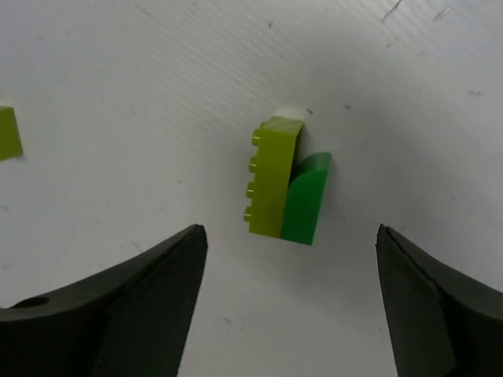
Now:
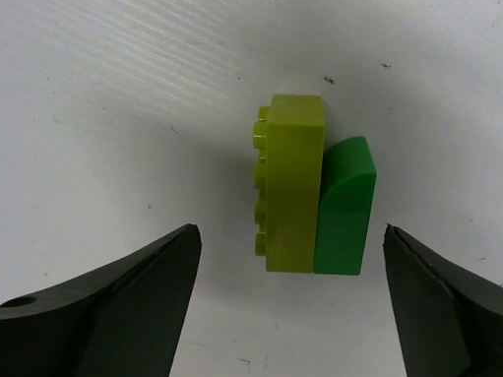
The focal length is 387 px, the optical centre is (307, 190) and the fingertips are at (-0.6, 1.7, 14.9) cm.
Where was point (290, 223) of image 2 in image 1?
[268, 199]
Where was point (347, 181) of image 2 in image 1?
[307, 175]
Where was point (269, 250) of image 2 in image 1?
[252, 218]
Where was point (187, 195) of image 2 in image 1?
[205, 175]
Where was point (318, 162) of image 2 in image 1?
[289, 162]
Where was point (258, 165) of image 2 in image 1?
[252, 158]
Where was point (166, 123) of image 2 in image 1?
[201, 125]
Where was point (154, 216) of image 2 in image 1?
[181, 188]
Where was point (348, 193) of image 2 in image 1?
[307, 183]
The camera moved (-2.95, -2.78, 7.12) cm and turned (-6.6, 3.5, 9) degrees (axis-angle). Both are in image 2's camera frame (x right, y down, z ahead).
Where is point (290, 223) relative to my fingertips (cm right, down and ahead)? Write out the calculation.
In image 1: (268, 199)
Lens distortion: small
Corrected for the turn = (268, 199) rotated by (6.6, -3.5, -9) degrees = (242, 162)
Parallax in y = 162 - 223 = -61 px
Pixels from centre = 162 - 190 = -28 px
Depth = (focal length * move down - pixels from centre * move ahead) / parallax = (387 * (-2.78) - (-28) * 7.12) / (-61) = (-1075.86 - (-199.36)) / (-61) = -876.5 / (-61) = 14.4 cm
Right of the camera = (x - centre x) * depth / focal length = (290 - 307) * 14.4 / 387 = -0.6 cm
Down from the camera = (y - centre y) * depth / focal length = (223 - 190) * 14.4 / 387 = 1.2 cm
From the fingertips = (right, down, depth) - fingertips = (-0.6, 1.2, 14.4) - (-0.6, 1.7, 14.9) = (0.0, -0.5, -0.5) cm
Would closing now pinch that exact spot? yes
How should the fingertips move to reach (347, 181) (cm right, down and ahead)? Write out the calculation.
In image 1: (307, 175)
Lens distortion: small
Corrected for the turn = (307, 175) rotated by (6.6, -3.5, -9) degrees = (277, 132)
Parallax in x = 277 - 347 = -70 px
Pixels from centre = 277 - 307 = -30 px
Depth = (focal length * move right - pixels from centre * move ahead) / parallax = (387 * (-2.95) - (-30) * 7.12) / (-70) = (-1141.65 - (-213.6)) / (-70) = -928.05 / (-70) = 13.3 cm
Right of the camera = (x - centre x) * depth / focal length = (347 - 307) * 13.3 / 387 = 1.4 cm
Down from the camera = (y - centre y) * depth / focal length = (181 - 190) * 13.3 / 387 = -0.3 cm
From the fingertips = (right, down, depth) - fingertips = (1.4, -0.3, 13.3) - (-0.6, 1.7, 14.9) = (2.0, -2.0, -1.6) cm
Would closing now pinch that exact spot? no
